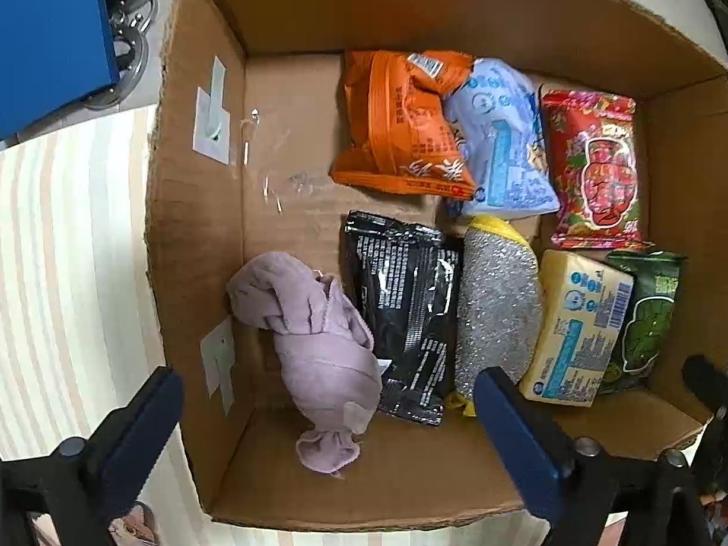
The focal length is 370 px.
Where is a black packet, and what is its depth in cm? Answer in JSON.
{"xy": [404, 311], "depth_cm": 19.5}
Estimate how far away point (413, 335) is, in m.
0.20
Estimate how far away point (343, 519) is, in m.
0.13
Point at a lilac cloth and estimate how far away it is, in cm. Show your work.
Position in the image: (318, 347)
Opposite edges: (281, 372), (369, 331)
Span in pixels = √((369 − 281)² + (372 − 331)²) = 97 px
True span ≈ 4.9 cm
Distance = focal length × true span / span in pixels = 370 × 4.9 / 97 = 18.7 cm
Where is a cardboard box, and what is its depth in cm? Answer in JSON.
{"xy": [200, 229], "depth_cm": 15.5}
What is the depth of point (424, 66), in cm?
15.8
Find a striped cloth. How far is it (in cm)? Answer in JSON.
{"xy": [28, 276], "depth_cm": 23.1}
